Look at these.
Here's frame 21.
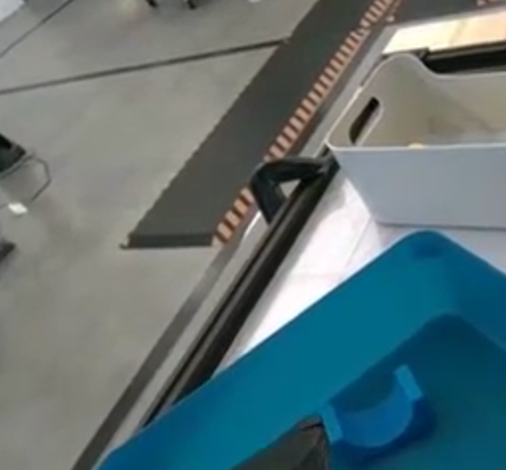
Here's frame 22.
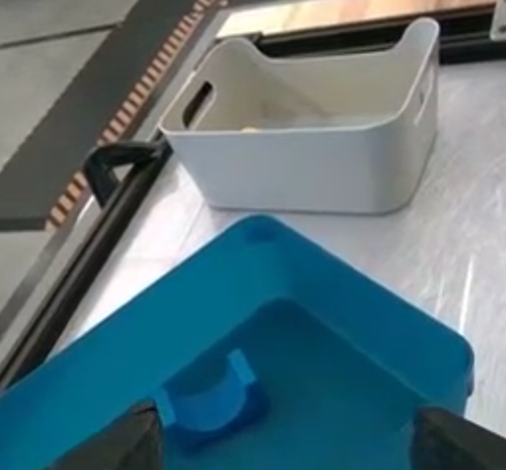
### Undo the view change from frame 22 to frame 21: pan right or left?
right

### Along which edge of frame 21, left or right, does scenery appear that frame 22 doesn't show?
left

